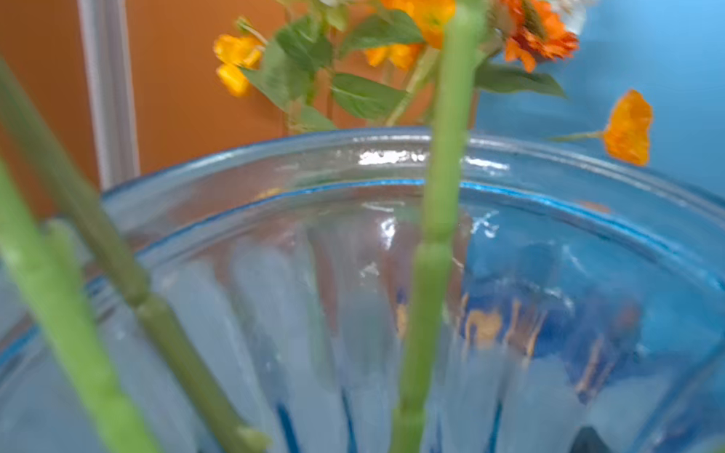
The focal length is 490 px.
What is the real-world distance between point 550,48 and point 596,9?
0.158m

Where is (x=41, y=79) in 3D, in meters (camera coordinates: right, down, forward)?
(-0.474, -0.209, 0.762)

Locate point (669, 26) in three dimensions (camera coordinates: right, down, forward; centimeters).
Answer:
(29.6, -18.0, 43.1)

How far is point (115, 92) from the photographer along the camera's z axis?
0.842 meters

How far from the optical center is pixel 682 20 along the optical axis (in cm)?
42.4

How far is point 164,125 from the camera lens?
0.840m

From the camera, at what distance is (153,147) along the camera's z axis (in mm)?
871

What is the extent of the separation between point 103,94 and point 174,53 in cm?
15.6

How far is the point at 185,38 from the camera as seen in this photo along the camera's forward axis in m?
0.753

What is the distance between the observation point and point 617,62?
466 mm

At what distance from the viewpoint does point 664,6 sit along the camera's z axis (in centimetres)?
42.8

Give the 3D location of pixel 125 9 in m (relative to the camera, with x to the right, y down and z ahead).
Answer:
(-0.375, -0.328, 0.796)

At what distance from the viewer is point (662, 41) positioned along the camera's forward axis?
1.439ft

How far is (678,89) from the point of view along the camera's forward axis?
447mm
